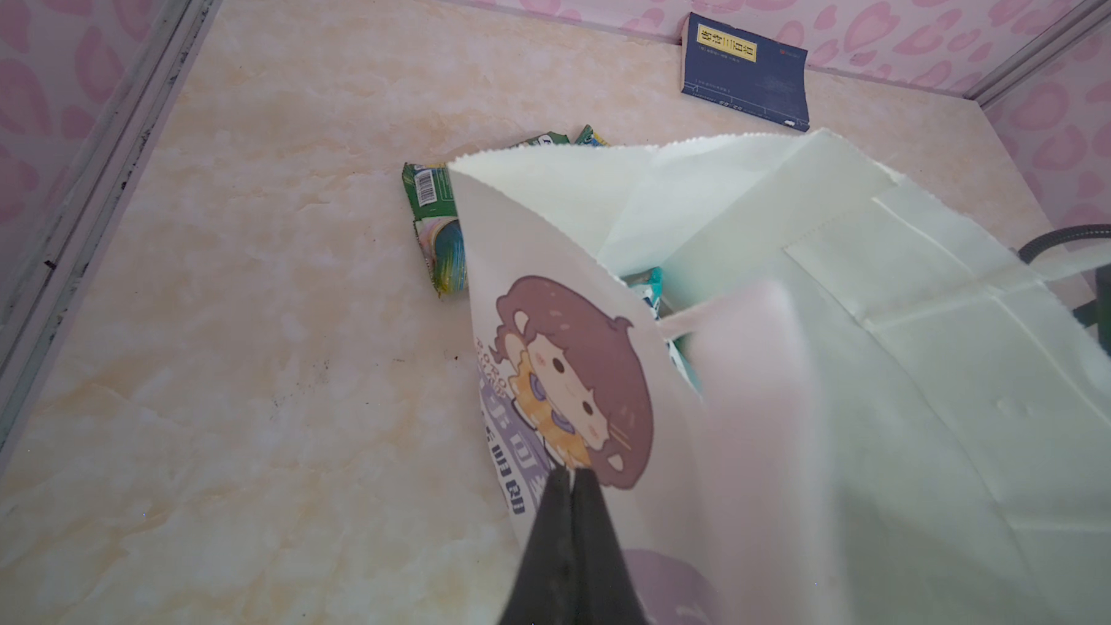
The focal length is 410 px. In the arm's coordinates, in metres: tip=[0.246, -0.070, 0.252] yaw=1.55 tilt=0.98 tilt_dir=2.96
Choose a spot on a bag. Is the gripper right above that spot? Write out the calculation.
Bag: pixel (999, 449)
Where the gripper would land: (488, 495)
Offset right in the image ~ 0.169 m
Offset up in the image ~ 0.013 m
Image right, in the arm's axes = (cos(yaw), sin(yaw)) = (cos(1.55), sin(1.55)) = (0.021, 1.000)
Image up, in the arm's axes = (-sin(yaw), cos(yaw)) = (-1.000, 0.021)
Move = offset right * image right + offset up * image up = 0.169 * (0.021, 1.000) + 0.013 * (-1.000, 0.021) = (-0.009, 0.169) m
New position = tip + move = (0.246, -0.070) + (-0.009, 0.169) = (0.237, 0.099) m
Distance to move = sqrt((-0.009)**2 + 0.169**2) = 0.169 m
Lined up (within 0.02 m)? 0.169 >= 0.02, so no
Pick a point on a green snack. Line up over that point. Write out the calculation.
Green snack: pixel (427, 178)
Where the gripper would land: (488, 495)
Offset right in the image ~ -0.077 m
Offset up in the image ~ 0.241 m
Image right, in the arm's axes = (cos(yaw), sin(yaw)) = (cos(1.55), sin(1.55)) = (0.021, 1.000)
Image up, in the arm's axes = (-sin(yaw), cos(yaw)) = (-1.000, 0.021)
Move = offset right * image right + offset up * image up = -0.077 * (0.021, 1.000) + 0.241 * (-1.000, 0.021) = (-0.243, -0.072) m
New position = tip + move = (0.246, -0.070) + (-0.243, -0.072) = (0.003, -0.142) m
Distance to move = sqrt((-0.243)**2 + (-0.072)**2) = 0.253 m
Lined up before the move (within 0.02 m)? 0.253 >= 0.02, so no
